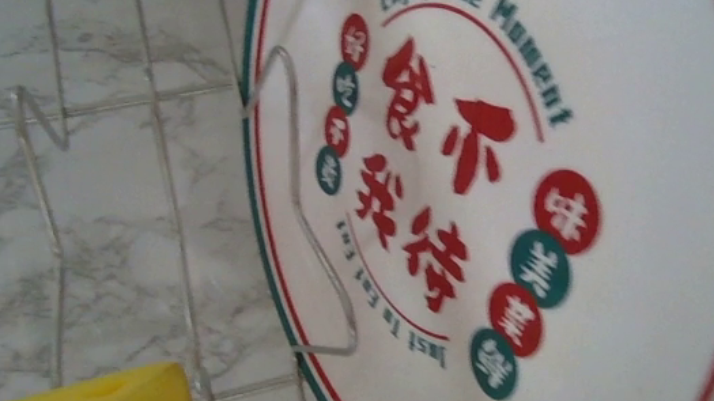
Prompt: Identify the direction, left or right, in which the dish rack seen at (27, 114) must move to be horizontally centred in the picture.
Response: Right.

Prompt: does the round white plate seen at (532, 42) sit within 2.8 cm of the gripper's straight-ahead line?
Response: No.

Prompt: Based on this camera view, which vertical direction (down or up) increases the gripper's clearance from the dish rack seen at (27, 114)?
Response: Down.

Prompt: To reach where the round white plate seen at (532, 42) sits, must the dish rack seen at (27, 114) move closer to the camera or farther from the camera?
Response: Closer.

